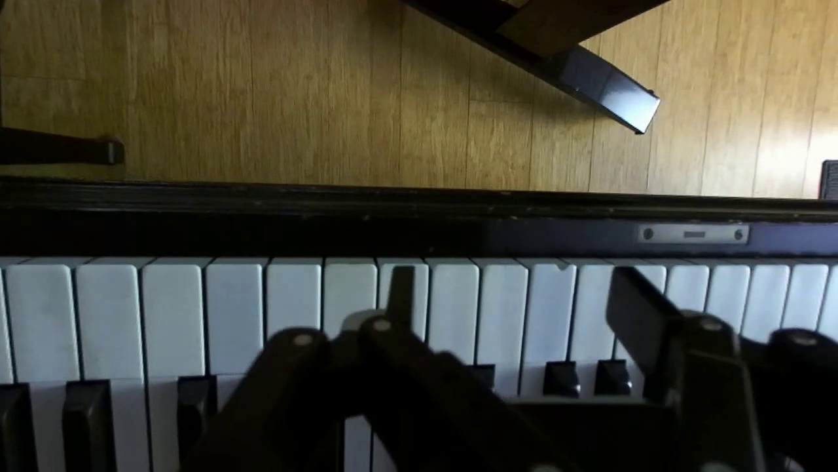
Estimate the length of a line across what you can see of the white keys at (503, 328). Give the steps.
True size ~ 2.1 cm
Edges: (478, 326), (523, 330)
Size in pixels = sqrt((523 - 478)**2 + (330 - 326)**2) = 45 px
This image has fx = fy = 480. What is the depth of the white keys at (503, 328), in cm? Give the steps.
Depth = focal length * true size / size in pixels = 480 * 2.1 / 45 = 22.4 cm
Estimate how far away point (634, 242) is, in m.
0.246
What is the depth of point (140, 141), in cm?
86.0
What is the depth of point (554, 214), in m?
0.238
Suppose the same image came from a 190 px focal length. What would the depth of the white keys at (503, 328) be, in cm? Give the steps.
Depth = focal length * true size / size in pixels = 190 * 2.1 / 45 = 8.9 cm
